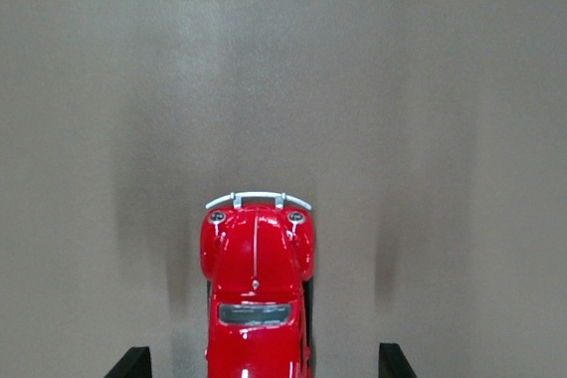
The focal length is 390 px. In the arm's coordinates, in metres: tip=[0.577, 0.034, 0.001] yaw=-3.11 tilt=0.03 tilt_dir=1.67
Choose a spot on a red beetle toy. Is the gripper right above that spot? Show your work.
Red beetle toy: pixel (257, 327)
Spot straight below the gripper: (267, 353)
Offset right in the picture ≈ -0.001 m
Offset up in the picture ≈ 0.021 m
Picture right, in the arm's axes = (cos(yaw), sin(yaw)) = (cos(-3.11), sin(-3.11)) = (-1.000, -0.032)
Picture up, in the arm's axes = (-sin(yaw), cos(yaw)) = (0.032, -1.000)
Move = offset right × picture right + offset up × picture up = -0.001 × (-1.000, -0.032) + 0.021 × (0.032, -1.000) = (0.002, -0.021) m
New position = tip + move = (0.577, 0.034) + (0.002, -0.021) = (0.579, 0.013) m
Length of the move = √(0.002² + (-0.021)²) = 0.021 m
Lined up (within 0.02 m)? 0.021 ≥ 0.02, so no
